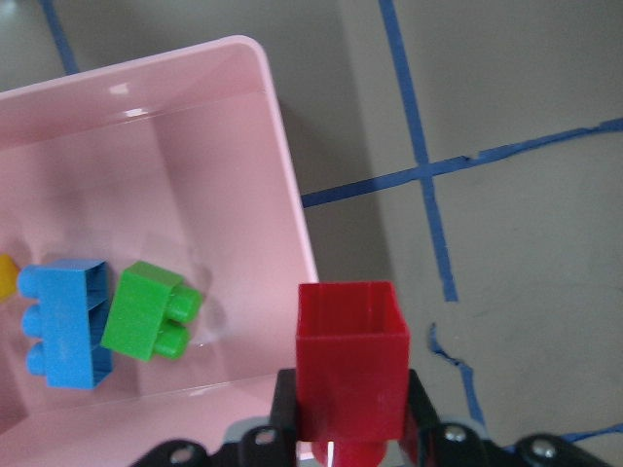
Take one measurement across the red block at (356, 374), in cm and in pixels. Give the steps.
Physical size ≈ 3.2 cm
Endpoints: (296, 374), (409, 374)
Size in pixels = 409 − 296 = 113 px
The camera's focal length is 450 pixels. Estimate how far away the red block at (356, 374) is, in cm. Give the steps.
Depth = focal length × physical size / size in pixels = 450 × 3.2 / 113 = 12.7 cm
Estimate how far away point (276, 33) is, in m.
0.327
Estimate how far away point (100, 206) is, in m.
0.353
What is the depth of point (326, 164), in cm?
34.0
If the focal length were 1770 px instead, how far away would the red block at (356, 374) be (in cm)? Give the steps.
Depth = focal length × physical size / size in pixels = 1770 × 3.2 / 113 = 50.1 cm
